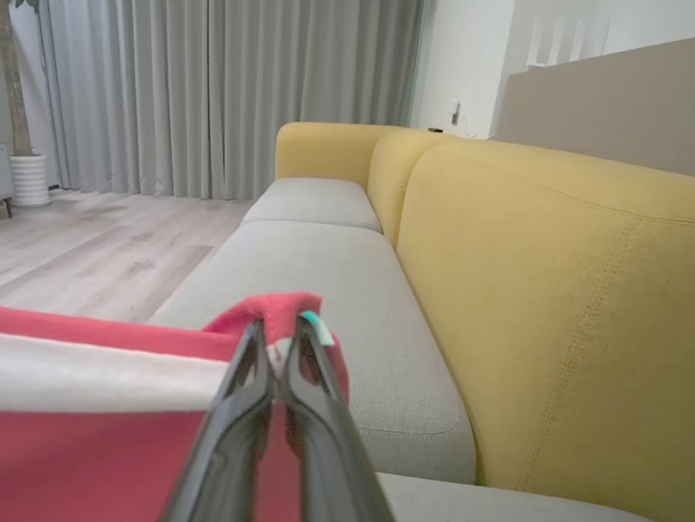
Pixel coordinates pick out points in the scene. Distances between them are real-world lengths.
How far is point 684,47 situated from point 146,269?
1932 millimetres

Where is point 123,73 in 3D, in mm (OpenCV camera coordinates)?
(-1812, -1532, 3366)

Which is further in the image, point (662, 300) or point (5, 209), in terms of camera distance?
point (5, 209)

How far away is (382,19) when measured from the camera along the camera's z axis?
134.17 inches

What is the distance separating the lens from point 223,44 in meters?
3.37

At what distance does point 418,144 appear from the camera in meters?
1.67

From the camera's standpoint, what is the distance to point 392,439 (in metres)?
0.60

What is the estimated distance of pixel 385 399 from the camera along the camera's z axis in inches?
25.11

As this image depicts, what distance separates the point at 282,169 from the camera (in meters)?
2.86

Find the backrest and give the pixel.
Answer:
(588, 297)

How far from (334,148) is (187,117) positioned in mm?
1512

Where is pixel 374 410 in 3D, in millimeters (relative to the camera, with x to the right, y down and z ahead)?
(39, 215, 617)

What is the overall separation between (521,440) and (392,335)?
28.5 cm

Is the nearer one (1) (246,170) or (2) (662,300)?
(2) (662,300)

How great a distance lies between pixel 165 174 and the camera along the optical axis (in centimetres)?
361.8

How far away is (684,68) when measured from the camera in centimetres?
85.7

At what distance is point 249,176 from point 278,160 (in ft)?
3.02

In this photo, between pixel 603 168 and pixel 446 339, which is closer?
pixel 603 168
